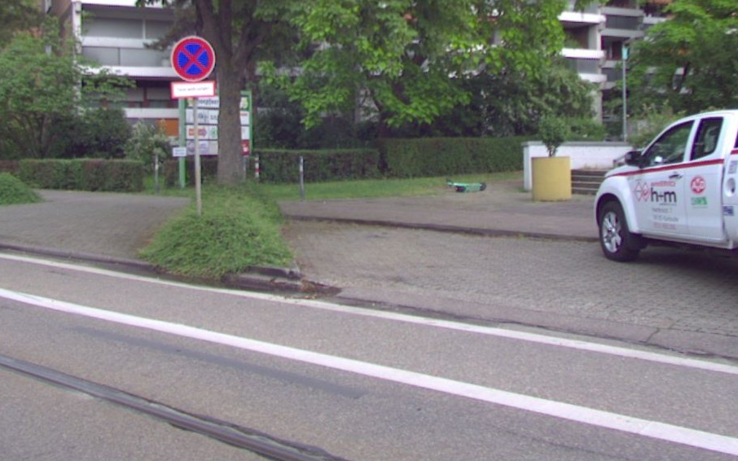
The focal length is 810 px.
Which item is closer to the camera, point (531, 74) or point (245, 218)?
point (245, 218)

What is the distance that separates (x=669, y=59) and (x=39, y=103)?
2881cm

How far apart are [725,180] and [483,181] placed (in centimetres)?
1837

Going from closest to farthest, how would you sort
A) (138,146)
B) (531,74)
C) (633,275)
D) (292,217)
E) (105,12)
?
1. (633,275)
2. (292,217)
3. (531,74)
4. (138,146)
5. (105,12)

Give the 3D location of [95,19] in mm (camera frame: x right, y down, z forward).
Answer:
(-11399, -8471, 32373)

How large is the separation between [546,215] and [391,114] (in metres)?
10.6

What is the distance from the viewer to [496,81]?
2804 centimetres

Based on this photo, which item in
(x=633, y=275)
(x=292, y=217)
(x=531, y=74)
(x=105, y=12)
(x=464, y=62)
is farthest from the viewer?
(x=105, y=12)

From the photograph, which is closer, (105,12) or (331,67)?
(331,67)

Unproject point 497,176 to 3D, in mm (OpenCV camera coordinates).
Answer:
(4343, -1824, 28297)

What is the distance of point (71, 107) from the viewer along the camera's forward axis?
86.0ft

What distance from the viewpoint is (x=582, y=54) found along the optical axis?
1499 inches

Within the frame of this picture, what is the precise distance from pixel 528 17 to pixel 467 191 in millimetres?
8816

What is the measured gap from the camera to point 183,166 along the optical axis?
28296 millimetres

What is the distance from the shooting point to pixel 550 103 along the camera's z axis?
92.2 ft

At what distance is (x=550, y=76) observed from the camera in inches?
1129

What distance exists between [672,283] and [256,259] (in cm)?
467

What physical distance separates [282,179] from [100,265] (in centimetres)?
1396

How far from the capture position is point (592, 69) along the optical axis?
38716 millimetres

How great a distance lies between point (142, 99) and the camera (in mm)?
33710

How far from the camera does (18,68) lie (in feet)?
90.2

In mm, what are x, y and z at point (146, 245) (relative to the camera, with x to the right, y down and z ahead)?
(-3476, 237, 12533)

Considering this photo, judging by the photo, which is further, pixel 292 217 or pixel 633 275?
pixel 292 217
